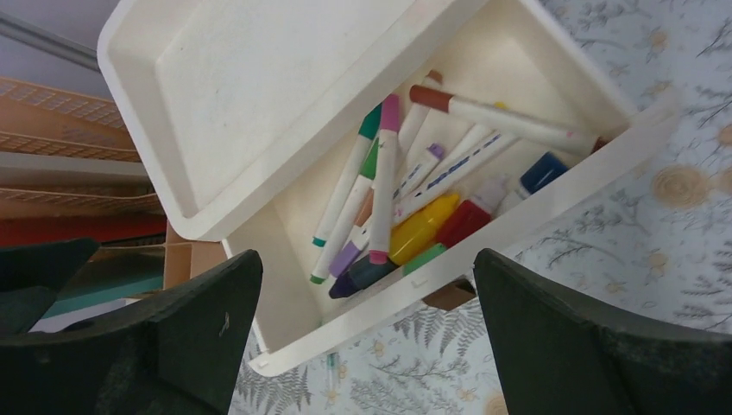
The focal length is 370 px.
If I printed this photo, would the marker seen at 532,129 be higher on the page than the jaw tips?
Yes.

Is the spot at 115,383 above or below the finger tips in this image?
In the image, the spot at 115,383 is below the finger tips.

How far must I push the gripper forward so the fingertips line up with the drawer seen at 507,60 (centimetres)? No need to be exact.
Approximately 15 cm.

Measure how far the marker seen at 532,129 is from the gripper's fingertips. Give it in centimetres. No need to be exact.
About 13 cm straight-line.

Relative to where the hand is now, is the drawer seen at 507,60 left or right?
Right.

